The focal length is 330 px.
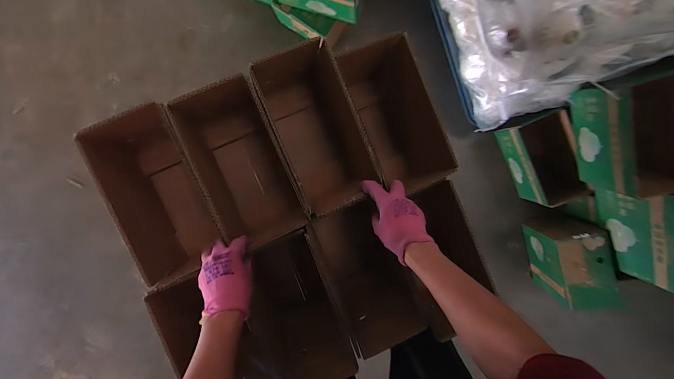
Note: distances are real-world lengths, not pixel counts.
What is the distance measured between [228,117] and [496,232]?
3.548 ft

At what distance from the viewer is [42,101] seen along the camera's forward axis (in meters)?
1.26

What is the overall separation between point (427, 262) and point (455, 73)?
2.715 ft

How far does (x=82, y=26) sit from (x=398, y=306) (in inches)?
59.45

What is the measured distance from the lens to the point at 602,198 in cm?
96.0

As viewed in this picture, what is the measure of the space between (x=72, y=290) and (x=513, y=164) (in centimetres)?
177.8

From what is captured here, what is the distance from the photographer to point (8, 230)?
132.4 centimetres

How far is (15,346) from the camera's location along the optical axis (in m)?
1.41

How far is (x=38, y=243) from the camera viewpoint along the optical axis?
132.8 centimetres

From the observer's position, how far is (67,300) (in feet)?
4.48

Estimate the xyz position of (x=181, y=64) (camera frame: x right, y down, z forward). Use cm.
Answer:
(-60.5, -48.5, 130.0)

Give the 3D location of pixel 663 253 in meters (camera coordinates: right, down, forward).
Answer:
(0.815, 0.159, 0.833)

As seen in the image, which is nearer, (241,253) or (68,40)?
(241,253)

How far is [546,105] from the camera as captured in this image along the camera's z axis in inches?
39.17

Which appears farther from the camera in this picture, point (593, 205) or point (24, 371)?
point (24, 371)

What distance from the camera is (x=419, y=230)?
0.53 meters

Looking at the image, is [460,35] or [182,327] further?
[460,35]

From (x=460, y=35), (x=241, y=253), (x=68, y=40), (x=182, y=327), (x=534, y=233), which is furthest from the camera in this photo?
(x=68, y=40)

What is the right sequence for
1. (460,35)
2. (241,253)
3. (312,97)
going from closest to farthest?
(241,253), (312,97), (460,35)

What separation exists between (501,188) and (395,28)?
721 mm

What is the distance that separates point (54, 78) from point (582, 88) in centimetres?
177.0

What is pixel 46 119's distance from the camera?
4.118 ft

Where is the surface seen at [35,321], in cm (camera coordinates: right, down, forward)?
(-124.3, 54.3, 137.4)
